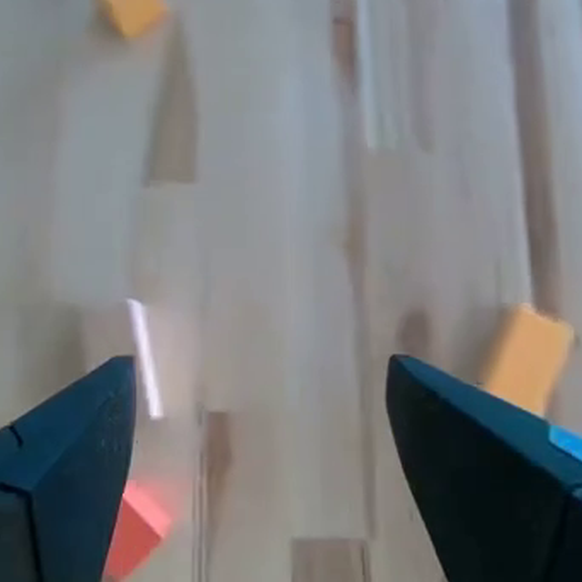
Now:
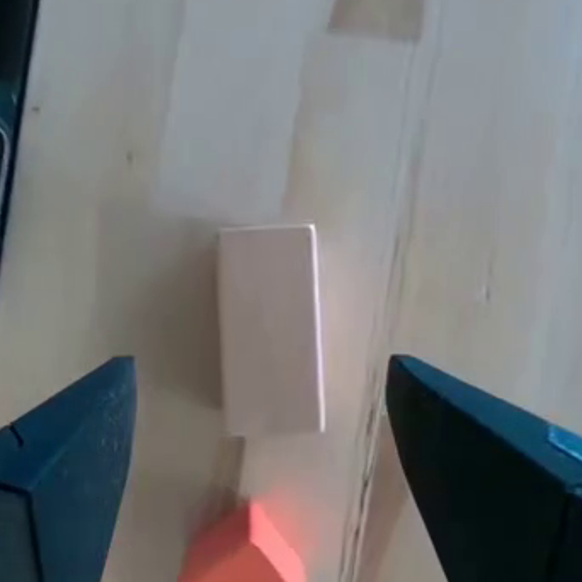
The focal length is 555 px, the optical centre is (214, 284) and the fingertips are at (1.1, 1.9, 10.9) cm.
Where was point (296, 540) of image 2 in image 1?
[161, 500]
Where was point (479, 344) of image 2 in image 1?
[254, 358]
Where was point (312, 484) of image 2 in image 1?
[167, 461]
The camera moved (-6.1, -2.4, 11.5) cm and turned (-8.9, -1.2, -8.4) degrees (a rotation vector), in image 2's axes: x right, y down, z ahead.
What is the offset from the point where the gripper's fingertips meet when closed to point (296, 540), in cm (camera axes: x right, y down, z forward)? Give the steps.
Match in image 1: (161, 500)
Lens distortion: small
Corrected for the turn = (161, 500) rotated by (8.9, 1.2, 8.4) degrees = (151, 397)
Parallax in x = 151 - 296 = -145 px
Pixels from centre = 151 - 214 = -63 px
Depth = (focal length * move right - pixels from centre * move ahead) / parallax = (555 * (-6.1) - (-63) * 11.5) / (-145) = (-3385.5 - (-724.5)) / (-145) = -2661 / (-145) = 18.4 cm
Right of the camera = (x - centre x) * depth / focal length = (296 - 214) * 18.4 / 555 = 2.7 cm
Down from the camera = (y - centre y) * depth / focal length = (540 - 284) * 18.4 / 555 = 8.5 cm
From the fingertips = (right, down, depth) - fingertips = (2.7, 8.5, 18.4) - (1.1, 1.9, 10.9) = (1.6, 6.6, 7.5) cm
Is that point where the fingertips would close? no
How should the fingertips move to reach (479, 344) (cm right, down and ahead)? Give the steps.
Match in image 1: (254, 358)
Lens distortion: small
Corrected for the turn = (254, 358) rotated by (8.9, 1.2, 8.4) degrees = (260, 278)
Parallax in x = 260 - 479 = -219 px
Pixels from centre = 260 - 214 = 46 px
Depth = (focal length * move right - pixels from centre * move ahead) / parallax = (555 * (-6.1) - 46 * 11.5) / (-219) = (-3385.5 - 529) / (-219) = -3914.5 / (-219) = 17.9 cm
Right of the camera = (x - centre x) * depth / focal length = (479 - 214) * 17.9 / 555 = 8.5 cm
Down from the camera = (y - centre y) * depth / focal length = (344 - 284) * 17.9 / 555 = 1.9 cm
From the fingertips = (right, down, depth) - fingertips = (8.5, 1.9, 17.9) - (1.1, 1.9, 10.9) = (7.4, 0.0, 7.0) cm
Is that point where the fingertips would close? no
